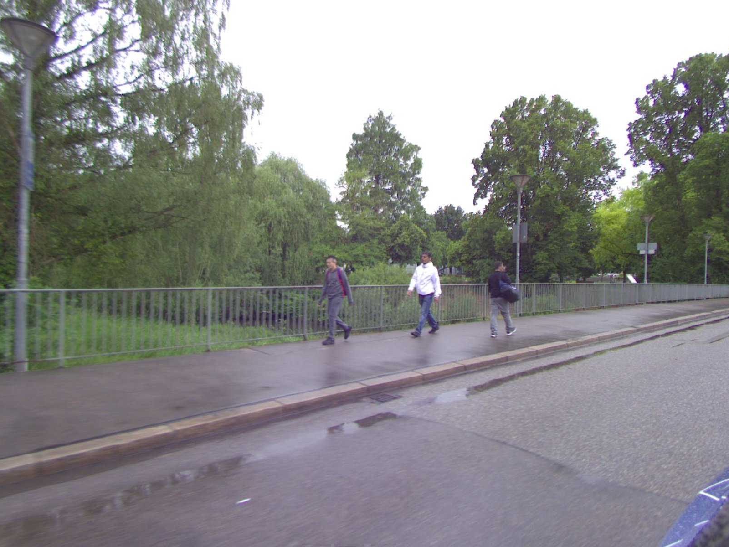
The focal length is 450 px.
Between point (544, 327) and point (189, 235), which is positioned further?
point (189, 235)

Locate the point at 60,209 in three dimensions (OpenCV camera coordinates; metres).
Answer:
(-12.31, -2.48, 17.92)

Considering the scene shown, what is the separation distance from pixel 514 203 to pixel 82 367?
138ft

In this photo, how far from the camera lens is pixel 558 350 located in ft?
28.9

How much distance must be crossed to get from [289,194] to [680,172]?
1727 inches

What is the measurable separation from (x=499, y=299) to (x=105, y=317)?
114 feet

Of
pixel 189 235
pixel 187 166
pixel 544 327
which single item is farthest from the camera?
pixel 187 166

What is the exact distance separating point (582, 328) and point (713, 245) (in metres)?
35.1

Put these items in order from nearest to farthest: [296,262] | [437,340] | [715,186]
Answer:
[437,340] < [715,186] < [296,262]

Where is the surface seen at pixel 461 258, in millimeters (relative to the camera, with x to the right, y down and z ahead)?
(12298, -1847, 58031)

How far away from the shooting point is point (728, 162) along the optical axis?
41.5 m

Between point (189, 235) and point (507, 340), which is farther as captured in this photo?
point (189, 235)

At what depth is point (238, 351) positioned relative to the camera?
23.5 meters

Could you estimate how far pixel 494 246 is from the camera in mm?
53224

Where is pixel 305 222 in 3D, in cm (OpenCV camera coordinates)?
(-832, -684, 6274)

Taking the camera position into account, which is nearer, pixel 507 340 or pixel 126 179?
pixel 507 340

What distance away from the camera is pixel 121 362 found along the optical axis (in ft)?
72.0

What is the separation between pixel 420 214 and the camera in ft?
262

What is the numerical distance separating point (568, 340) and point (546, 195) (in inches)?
1520

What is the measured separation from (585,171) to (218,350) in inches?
1516

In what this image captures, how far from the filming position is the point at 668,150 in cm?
4282

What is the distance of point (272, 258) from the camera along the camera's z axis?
5323 cm

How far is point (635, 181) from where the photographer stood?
200 ft
